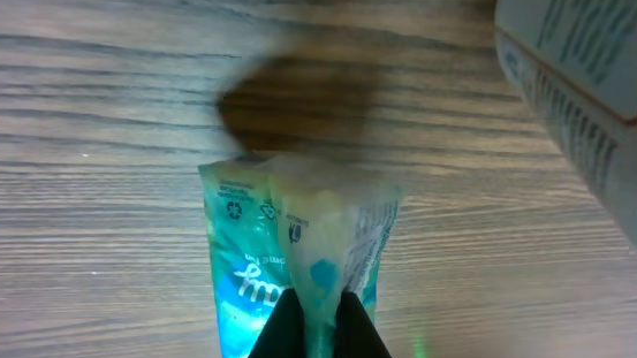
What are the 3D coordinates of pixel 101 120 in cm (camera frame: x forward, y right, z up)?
(10.5, -6.0, 1.6)

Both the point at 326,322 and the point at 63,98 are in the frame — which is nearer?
the point at 326,322

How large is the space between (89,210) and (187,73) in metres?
0.070

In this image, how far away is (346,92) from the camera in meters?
0.103

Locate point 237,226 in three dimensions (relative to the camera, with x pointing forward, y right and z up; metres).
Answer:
(0.096, -0.020, -0.012)

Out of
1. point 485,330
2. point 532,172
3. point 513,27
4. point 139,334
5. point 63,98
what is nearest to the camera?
point 513,27

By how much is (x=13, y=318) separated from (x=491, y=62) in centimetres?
23.5

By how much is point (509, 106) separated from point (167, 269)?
5.78 inches

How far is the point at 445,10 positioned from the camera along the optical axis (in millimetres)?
87

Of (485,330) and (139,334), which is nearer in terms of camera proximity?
(139,334)

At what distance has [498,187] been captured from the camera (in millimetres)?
137

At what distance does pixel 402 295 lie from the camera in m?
0.197

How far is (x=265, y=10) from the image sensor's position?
8.5cm

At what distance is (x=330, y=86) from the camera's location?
101mm

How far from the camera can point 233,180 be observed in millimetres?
94

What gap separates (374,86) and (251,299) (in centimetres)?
6.7

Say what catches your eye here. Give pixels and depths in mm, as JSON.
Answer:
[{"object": "teal packet", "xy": [301, 238], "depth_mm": 82}]

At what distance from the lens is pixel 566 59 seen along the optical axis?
60 mm
